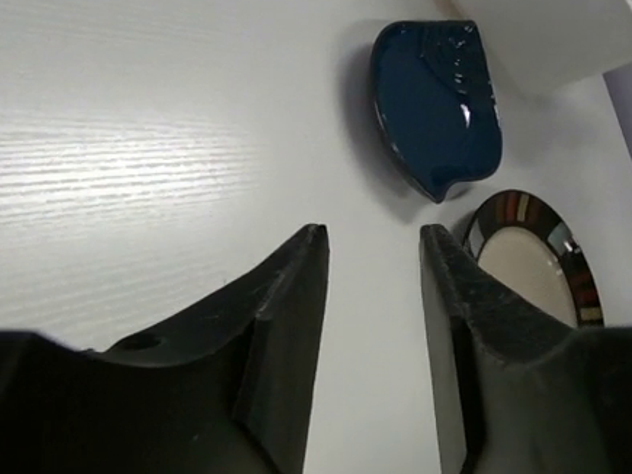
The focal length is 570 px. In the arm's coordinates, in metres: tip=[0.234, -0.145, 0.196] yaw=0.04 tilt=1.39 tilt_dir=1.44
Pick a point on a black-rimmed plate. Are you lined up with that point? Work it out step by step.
Black-rimmed plate: at (516, 237)
Spot straight below the gripper: (115, 330)
Error right in the picture ~ 0.334 m
Error up in the picture ~ 0.120 m
Picture right, in the arm's axes = (cos(yaw), sin(yaw)) = (cos(0.04), sin(0.04)) = (0.999, 0.040)
Picture up, in the arm's axes = (-sin(yaw), cos(yaw)) = (-0.040, 0.999)
Move = error right * picture right + error up * picture up = 0.334 * (0.999, 0.040) + 0.120 * (-0.040, 0.999) = (0.329, 0.133) m
Target = tip + move = (0.234, -0.145) + (0.329, 0.133) = (0.563, -0.012) m
Distance to move = sqrt(0.329**2 + 0.133**2) = 0.355 m
Lined up (within 0.02 m)? 0.355 >= 0.02, so no
